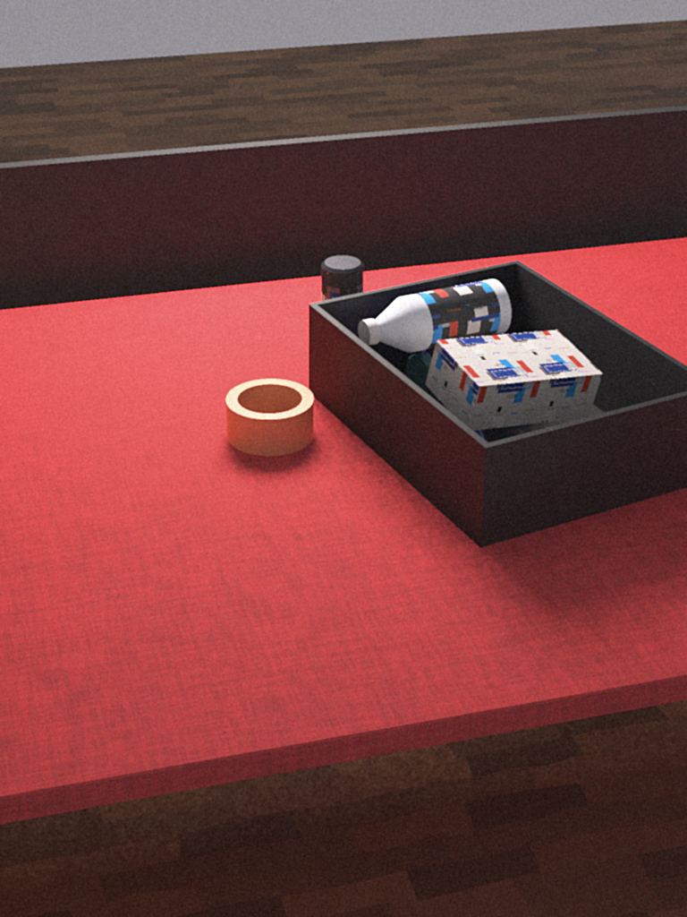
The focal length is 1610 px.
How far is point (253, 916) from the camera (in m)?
2.32
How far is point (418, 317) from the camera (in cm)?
187.2
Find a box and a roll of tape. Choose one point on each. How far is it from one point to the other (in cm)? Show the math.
Box: at (513, 379), depth ≈ 174.7 cm
Roll of tape: at (270, 417), depth ≈ 183.2 cm
Gap across the image ≈ 27.0 cm
Depth gap = 183.2 - 174.7 = 8.5 cm
Total distance = sqrt(gap across the image^2 + depth gap^2) = sqrt(27.0^2 + 8.5^2) = 28.3 cm
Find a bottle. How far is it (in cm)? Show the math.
Location: (440, 316)
Edge pixels: (358, 334), (510, 303)
Size in the image = sqrt((510 - 358)^2 + (334 - 303)^2) = 155 px
Actual size ≈ 19.0 cm
Depth = focal length * actual size / size in the image = 1610 * 19.0 / 155 = 197.4 cm
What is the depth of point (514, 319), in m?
2.08
